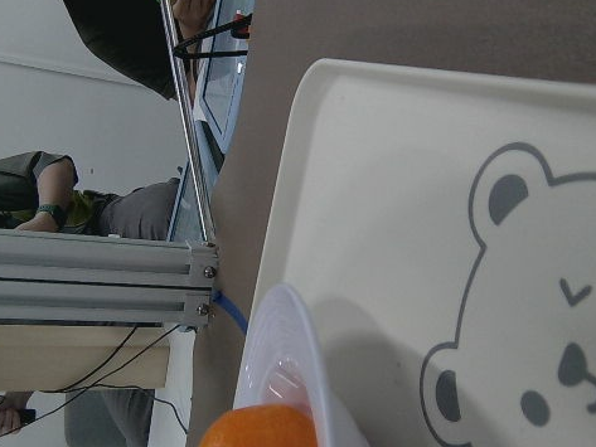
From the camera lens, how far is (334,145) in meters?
0.302

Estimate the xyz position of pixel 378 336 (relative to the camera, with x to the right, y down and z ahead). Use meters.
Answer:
(0.034, 0.048, 0.246)

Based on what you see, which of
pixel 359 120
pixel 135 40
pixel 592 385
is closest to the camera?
pixel 592 385

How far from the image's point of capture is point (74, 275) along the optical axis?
41.4 cm

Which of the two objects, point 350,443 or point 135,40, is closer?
point 350,443

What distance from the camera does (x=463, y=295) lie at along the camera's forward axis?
0.198 meters

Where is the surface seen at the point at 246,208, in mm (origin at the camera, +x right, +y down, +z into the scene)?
(-38, -11, 431)

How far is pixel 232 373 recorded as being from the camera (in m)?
0.415

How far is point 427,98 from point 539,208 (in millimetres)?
76

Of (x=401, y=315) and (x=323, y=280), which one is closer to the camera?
(x=401, y=315)

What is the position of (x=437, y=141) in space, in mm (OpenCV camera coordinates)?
(53, -31, 220)

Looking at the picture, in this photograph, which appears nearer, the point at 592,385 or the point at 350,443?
the point at 592,385

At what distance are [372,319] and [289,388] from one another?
4.6cm

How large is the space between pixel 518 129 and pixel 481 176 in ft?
0.067

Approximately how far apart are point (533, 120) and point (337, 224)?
129mm

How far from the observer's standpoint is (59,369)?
105.7cm

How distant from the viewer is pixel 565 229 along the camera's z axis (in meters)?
0.162

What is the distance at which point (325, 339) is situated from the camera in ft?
0.956

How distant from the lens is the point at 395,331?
23.4cm

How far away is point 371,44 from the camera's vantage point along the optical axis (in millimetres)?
281

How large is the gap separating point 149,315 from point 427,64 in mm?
308

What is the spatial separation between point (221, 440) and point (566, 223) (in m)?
0.128

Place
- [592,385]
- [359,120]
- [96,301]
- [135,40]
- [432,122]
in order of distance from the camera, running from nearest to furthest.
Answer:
[592,385]
[432,122]
[359,120]
[96,301]
[135,40]
